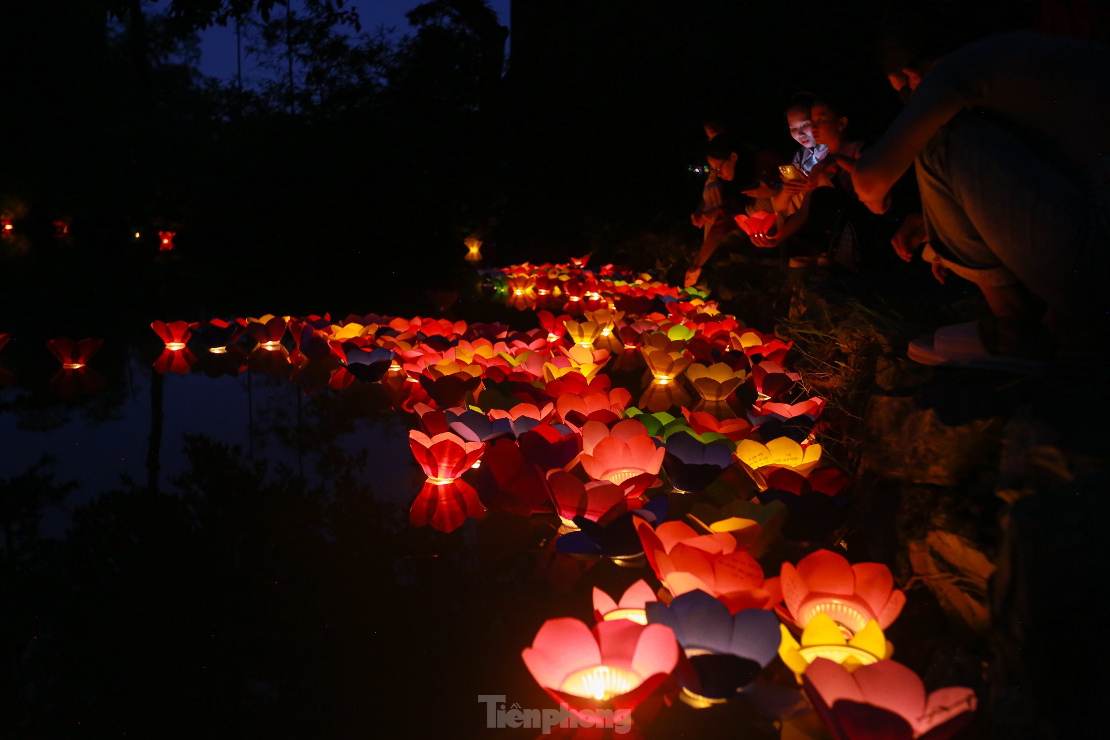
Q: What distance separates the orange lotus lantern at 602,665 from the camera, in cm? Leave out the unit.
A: 96.5
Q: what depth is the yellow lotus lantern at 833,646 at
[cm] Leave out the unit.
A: 102.2
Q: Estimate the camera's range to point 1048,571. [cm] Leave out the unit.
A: 85.6
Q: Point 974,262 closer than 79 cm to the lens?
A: no
